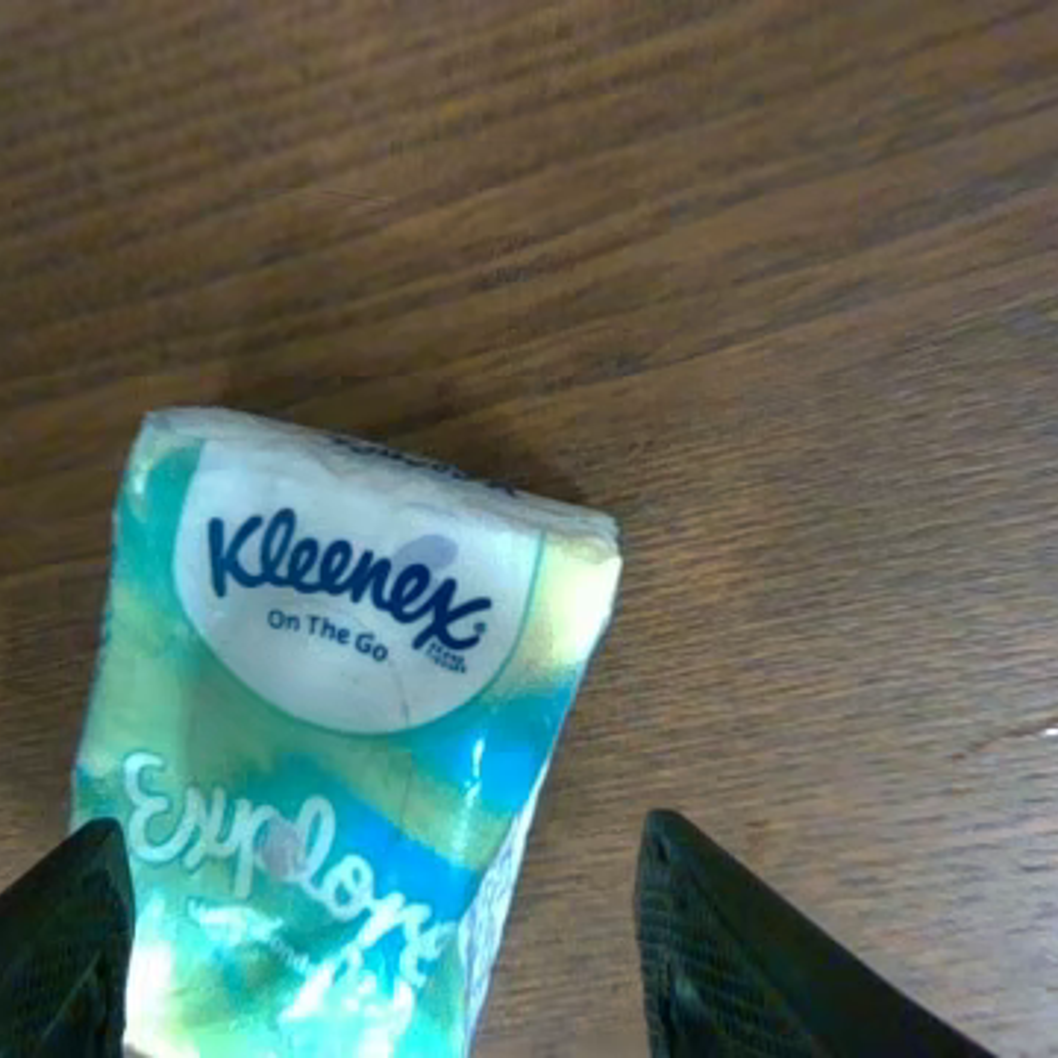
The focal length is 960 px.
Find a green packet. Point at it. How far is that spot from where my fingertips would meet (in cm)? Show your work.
Where the fingertips would meet: pixel (381, 868), depth ≈ 9.5 cm
Green packet: pixel (360, 601), depth ≈ 9.5 cm
Forward = object depth - fingertip depth = 9.5 - 9.5 = 0.0 cm
Right of the fingertips ≈ -0.2 cm
Down from the fingertips ≈ -2.7 cm
Straight-line distance = √(forward² + right² + down²) = √(0.0² + (-0.2)² + (-2.7)²) = 2.7 cm
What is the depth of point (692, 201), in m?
0.111
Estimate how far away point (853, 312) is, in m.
0.111
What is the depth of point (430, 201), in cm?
11.6
